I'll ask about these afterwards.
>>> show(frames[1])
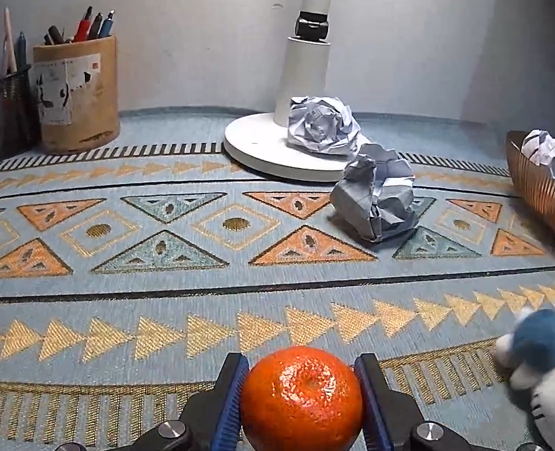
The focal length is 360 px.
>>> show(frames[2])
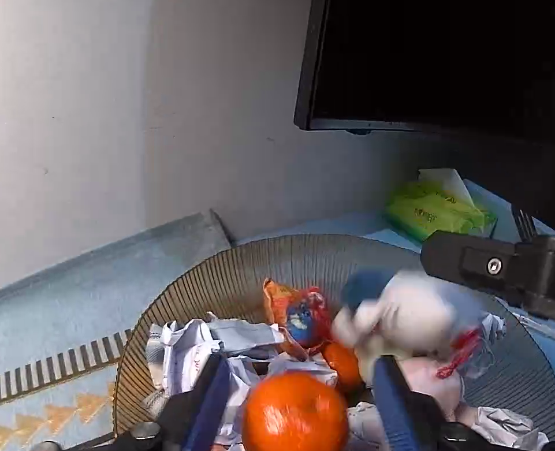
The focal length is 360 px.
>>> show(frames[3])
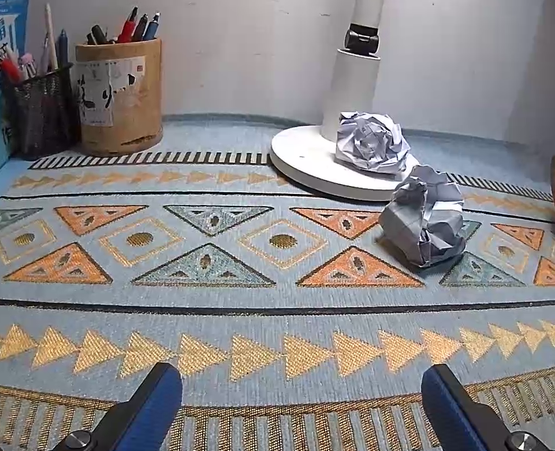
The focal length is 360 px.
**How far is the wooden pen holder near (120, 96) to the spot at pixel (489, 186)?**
43.1 centimeters

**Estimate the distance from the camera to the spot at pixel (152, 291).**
19.5 centimeters

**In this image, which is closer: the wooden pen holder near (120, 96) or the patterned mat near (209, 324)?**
The patterned mat

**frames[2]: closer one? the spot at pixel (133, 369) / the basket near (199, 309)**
The spot at pixel (133, 369)

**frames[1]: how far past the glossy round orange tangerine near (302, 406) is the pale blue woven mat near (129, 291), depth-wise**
10.3 centimeters

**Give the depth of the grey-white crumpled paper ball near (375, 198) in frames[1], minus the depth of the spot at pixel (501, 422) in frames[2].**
9.9 centimeters

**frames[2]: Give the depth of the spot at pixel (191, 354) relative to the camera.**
15.2 centimeters

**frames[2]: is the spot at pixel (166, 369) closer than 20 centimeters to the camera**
Yep

